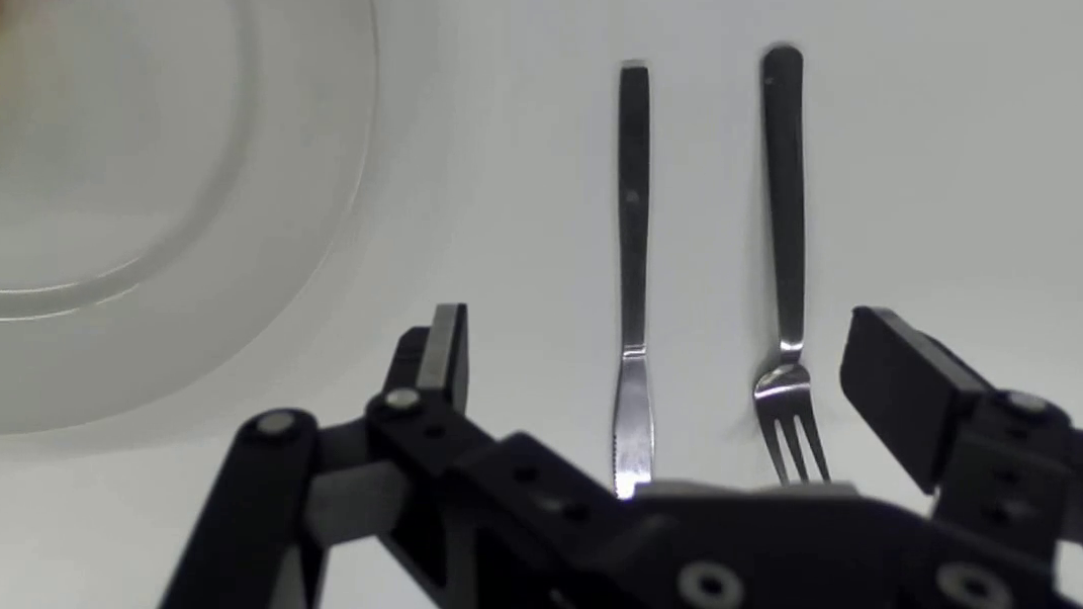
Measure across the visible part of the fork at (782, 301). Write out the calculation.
Physical span ≈ 17.0 cm
Opposite edges: (766, 53), (793, 462)
Span in the image = √((793 − 766)² + (462 − 53)²) = 410 px
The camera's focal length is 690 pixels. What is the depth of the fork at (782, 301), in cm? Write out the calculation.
Depth = focal length × physical span / span in the image = 690 × 17.0 / 410 = 28.6 cm
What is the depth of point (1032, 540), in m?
0.079
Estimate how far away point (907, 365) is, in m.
0.133
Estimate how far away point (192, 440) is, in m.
0.268
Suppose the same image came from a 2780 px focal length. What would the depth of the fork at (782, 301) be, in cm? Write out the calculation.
Depth = focal length × physical span / span in the image = 2780 × 17.0 / 410 = 115.3 cm
